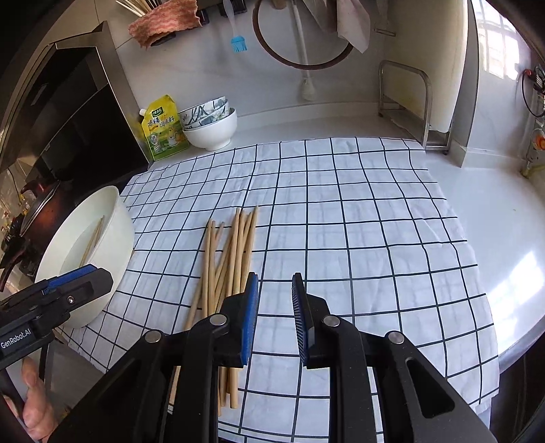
Given point (304,371) and point (331,204), return the one closer to the camera.
Answer:
Point (304,371).
Say whether point (291,93) is located less than 700 mm from the camera that shot this. Yes or no?
Answer:
Yes.
For my depth test, please say which of point (276,242) and point (224,216) is the farther object.
Answer:
Point (224,216).
which is deeper point (433,305) or point (430,133)
Answer:
Point (430,133).
